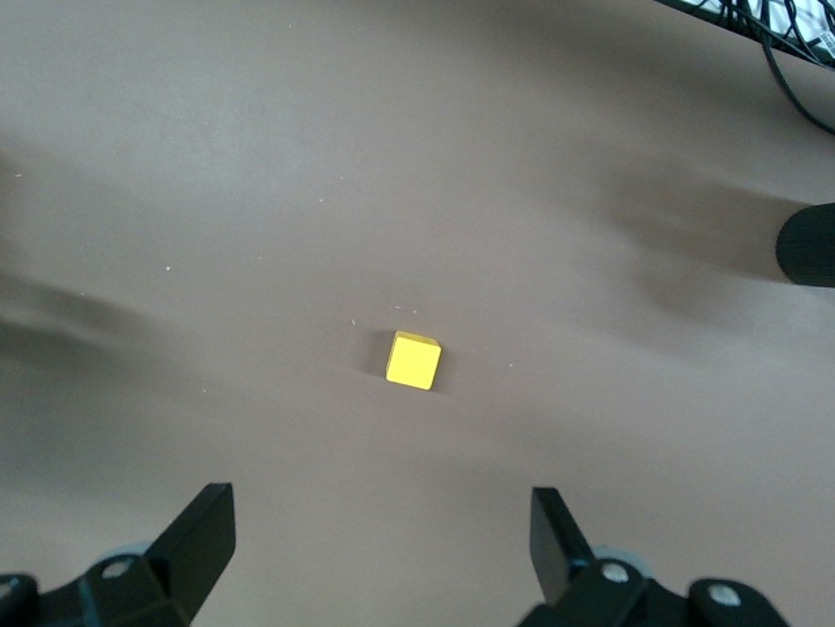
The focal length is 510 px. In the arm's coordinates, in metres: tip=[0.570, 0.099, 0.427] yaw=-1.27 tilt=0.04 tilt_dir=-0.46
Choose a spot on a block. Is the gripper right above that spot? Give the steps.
Block: pixel (414, 359)
Where the gripper would land: (397, 340)
Offset right in the picture ≈ 0.018 m
Offset up in the picture ≈ -0.021 m
Picture right, in the arm's axes = (cos(yaw), sin(yaw)) = (cos(-1.27), sin(-1.27)) = (0.296, -0.955)
Picture up, in the arm's axes = (-sin(yaw), cos(yaw)) = (0.955, 0.296)
Move = offset right × picture right + offset up × picture up = 0.018 × (0.296, -0.955) + (-0.021) × (0.955, 0.296) = (-0.015, -0.023) m
New position = tip + move = (0.570, 0.099) + (-0.015, -0.023) = (0.555, 0.076) m
Distance to move = √((-0.015)² + (-0.023)²) = 0.027 m
Lined up (within 0.02 m)? 0.027 ≥ 0.02, so no
